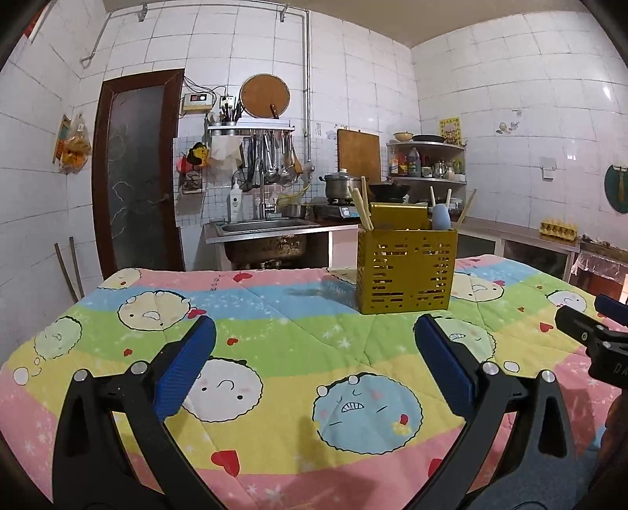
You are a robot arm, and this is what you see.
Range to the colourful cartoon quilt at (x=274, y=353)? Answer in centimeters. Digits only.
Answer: 26.2
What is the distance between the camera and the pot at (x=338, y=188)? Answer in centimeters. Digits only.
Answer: 146.0
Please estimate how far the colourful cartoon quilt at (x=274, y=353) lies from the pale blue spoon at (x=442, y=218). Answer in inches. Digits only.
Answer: 12.6
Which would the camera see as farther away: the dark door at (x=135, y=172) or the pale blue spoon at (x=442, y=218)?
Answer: dark door
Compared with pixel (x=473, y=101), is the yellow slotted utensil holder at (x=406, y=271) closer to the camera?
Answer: yes
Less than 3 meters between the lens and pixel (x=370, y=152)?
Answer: yes
